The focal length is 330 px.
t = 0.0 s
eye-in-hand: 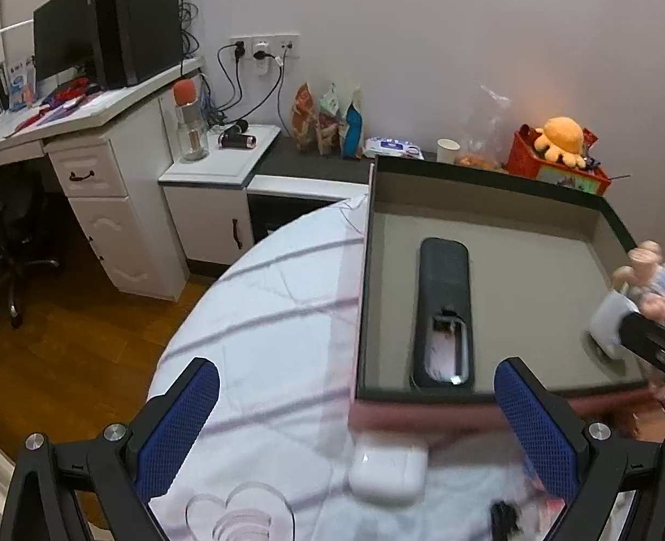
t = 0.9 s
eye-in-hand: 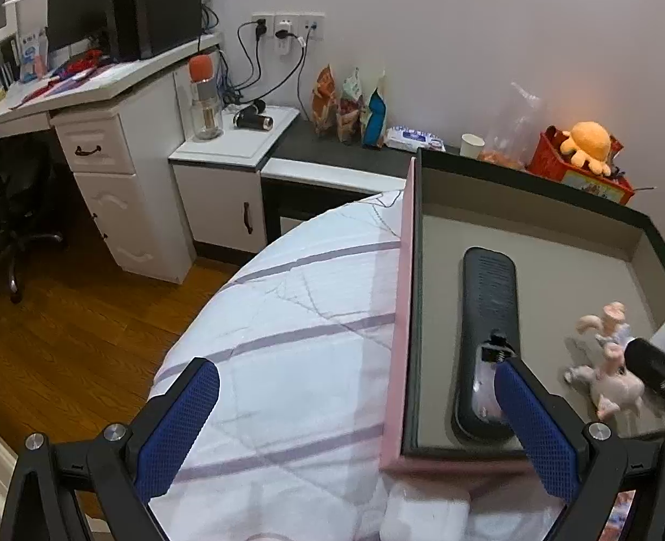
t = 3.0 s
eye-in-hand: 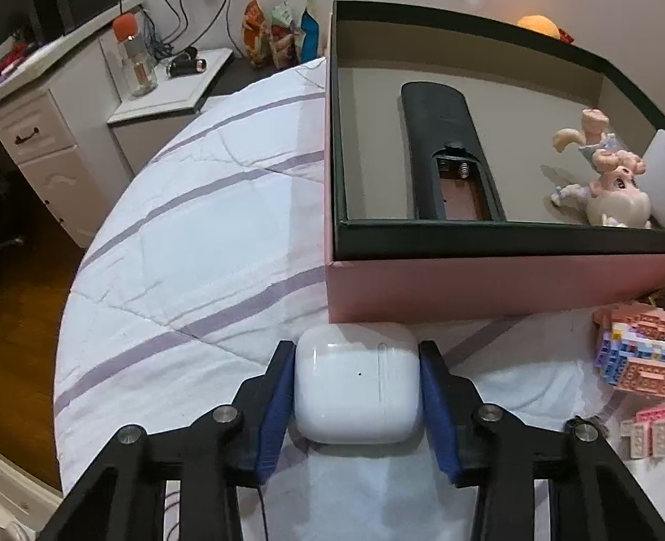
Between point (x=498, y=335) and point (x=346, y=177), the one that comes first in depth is point (x=498, y=335).
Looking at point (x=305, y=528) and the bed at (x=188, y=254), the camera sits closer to point (x=305, y=528).
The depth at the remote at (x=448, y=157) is 15.1 centimetres.
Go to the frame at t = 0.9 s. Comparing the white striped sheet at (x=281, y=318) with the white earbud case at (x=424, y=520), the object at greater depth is the white striped sheet.
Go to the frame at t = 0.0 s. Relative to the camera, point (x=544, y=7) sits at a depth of 63.2 centimetres.
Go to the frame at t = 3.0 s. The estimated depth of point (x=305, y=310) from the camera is 13.0 centimetres.
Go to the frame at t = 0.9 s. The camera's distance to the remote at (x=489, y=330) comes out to 19.3 centimetres.
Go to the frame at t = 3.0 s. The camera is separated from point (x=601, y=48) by 71.8 centimetres.
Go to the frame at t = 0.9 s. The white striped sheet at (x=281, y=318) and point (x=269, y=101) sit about 108.2 centimetres from each other.
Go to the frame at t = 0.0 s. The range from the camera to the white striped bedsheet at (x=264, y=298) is 25.9 centimetres.
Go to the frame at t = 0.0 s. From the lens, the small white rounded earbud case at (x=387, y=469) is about 15.9 centimetres away.
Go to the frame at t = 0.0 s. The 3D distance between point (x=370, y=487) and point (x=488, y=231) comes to 27.0 centimetres.
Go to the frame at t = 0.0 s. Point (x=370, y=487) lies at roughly 15.5 centimetres from the camera.
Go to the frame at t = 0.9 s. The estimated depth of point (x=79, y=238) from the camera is 125.0 centimetres.
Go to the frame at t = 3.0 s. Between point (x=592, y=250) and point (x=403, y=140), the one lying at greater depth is point (x=403, y=140).
